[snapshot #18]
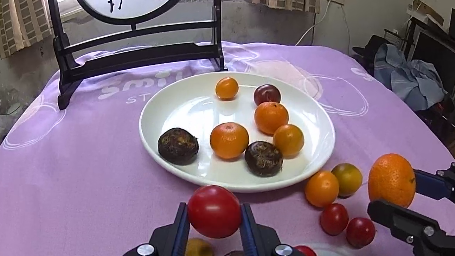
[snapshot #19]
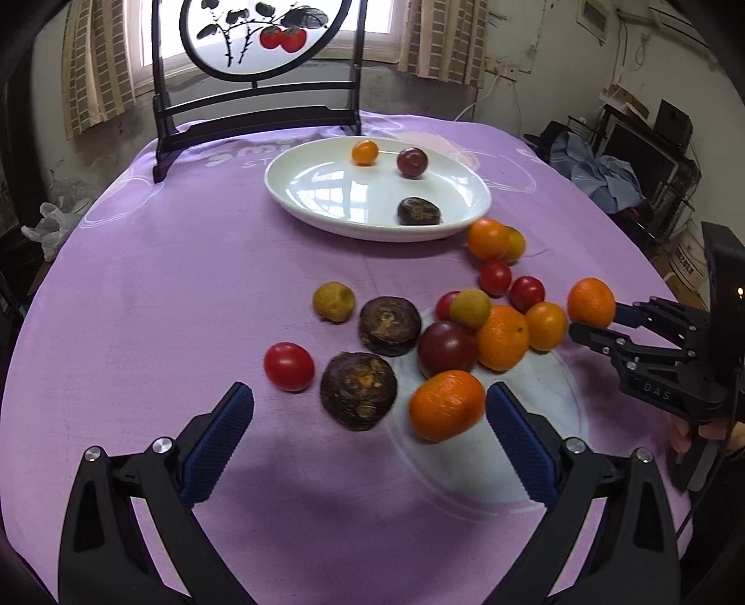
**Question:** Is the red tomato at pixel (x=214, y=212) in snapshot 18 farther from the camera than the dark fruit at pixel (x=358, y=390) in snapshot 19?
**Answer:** nope

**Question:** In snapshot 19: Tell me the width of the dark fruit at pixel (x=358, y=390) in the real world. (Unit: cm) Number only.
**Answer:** 4.1

